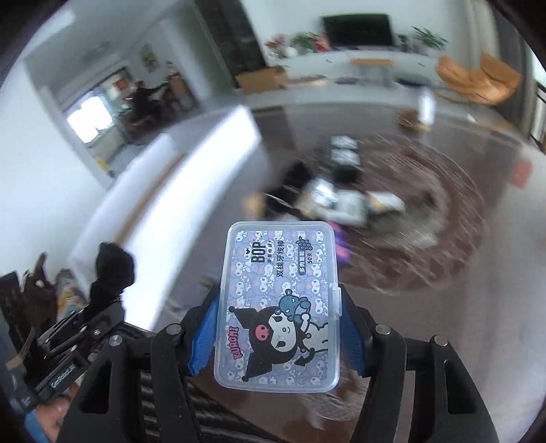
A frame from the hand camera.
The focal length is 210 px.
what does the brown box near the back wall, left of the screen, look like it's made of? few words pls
Cardboard, by the look of it
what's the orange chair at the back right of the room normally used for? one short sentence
It's normally used for sitting on.
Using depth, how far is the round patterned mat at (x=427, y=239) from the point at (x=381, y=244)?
The point at (x=381, y=244) lies at a distance from the round patterned mat at (x=427, y=239) of about 6.5 centimeters.
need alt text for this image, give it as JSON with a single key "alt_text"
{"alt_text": "Wrist-camera view of a gripper holding a clear pouch with cartoon characters on it, above a room with a dark glossy floor and scattered items."}
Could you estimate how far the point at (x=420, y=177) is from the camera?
Relative to the camera, the point at (x=420, y=177) sits at a depth of 27.5 centimeters.
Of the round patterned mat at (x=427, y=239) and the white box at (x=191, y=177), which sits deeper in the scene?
Checking the round patterned mat at (x=427, y=239) against the white box at (x=191, y=177), the farther from the camera turns out to be the white box.
